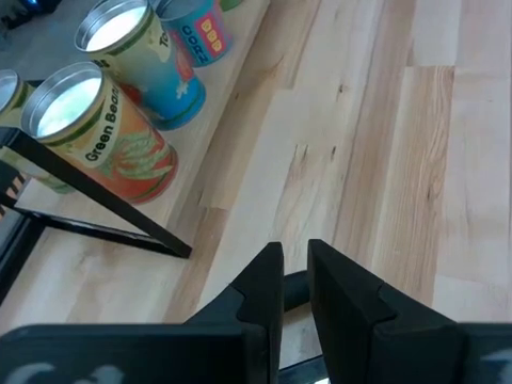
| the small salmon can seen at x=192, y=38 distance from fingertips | 300 millimeters |
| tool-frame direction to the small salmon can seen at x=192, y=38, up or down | up |
